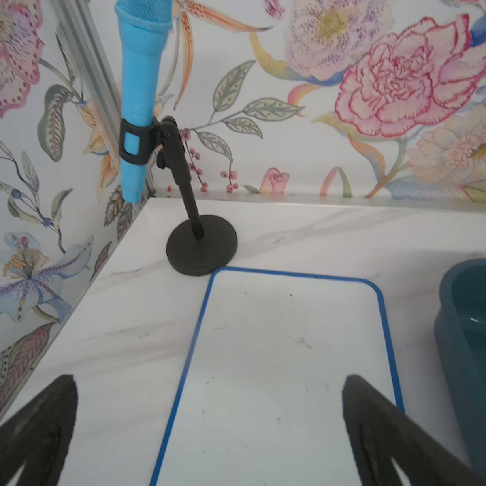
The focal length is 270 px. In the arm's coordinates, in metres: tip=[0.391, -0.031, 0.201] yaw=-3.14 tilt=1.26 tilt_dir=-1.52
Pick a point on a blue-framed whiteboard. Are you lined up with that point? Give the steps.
Blue-framed whiteboard: at (280, 357)
Going straight down, the gripper lands at: (249, 472)
Gap right in the picture: about 0.042 m
Gap up in the picture: about 0.090 m
Picture right, in the arm's axes = (cos(yaw), sin(yaw)) = (cos(-3.14), sin(-3.14)) = (-1.000, -0.002)
Picture up, in the arm's axes = (-sin(yaw), cos(yaw)) = (0.002, -1.000)
Move = gap right * picture right + gap up * picture up = 0.042 * (-1.000, -0.002) + 0.090 * (0.002, -1.000) = (-0.042, -0.090) m
Target = tip + move = (0.391, -0.031) + (-0.042, -0.090) = (0.349, -0.121) m
Length of the move = sqrt((-0.042)^2 + (-0.090)^2) = 0.099 m
Lined up (within 0.02 m)? 0.099 >= 0.02, so no
